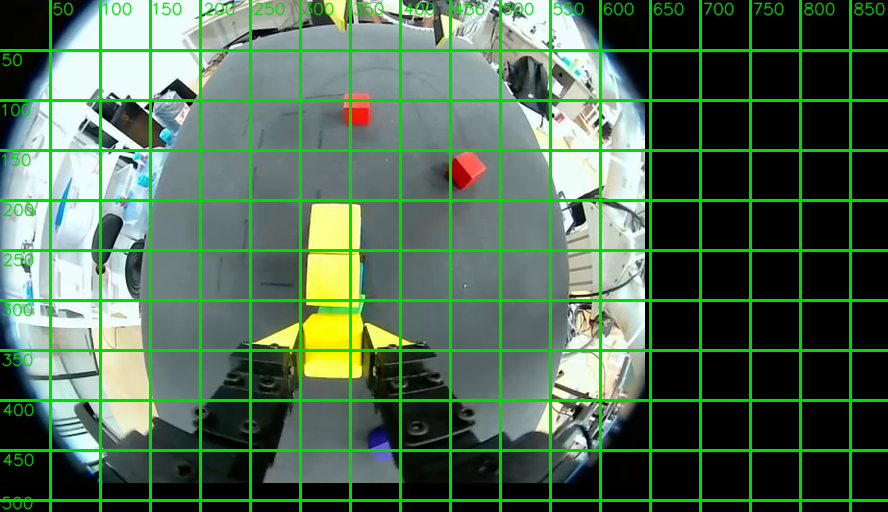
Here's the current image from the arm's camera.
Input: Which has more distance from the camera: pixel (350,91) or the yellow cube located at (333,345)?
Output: It's pixel (350,91).
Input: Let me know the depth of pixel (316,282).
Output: Roughly 0.121 meters.
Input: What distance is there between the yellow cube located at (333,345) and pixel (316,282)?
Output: About 0.038 meters.
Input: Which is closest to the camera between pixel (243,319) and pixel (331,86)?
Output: pixel (243,319)
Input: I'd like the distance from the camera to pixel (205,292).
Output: Close to 0.223 meters.
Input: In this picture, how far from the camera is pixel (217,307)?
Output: Somewhere near 0.218 meters.
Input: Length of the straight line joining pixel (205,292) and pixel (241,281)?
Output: Approximately 0.058 meters.
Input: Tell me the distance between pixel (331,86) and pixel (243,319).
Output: 0.351 meters
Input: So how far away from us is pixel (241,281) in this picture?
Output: About 0.220 meters.
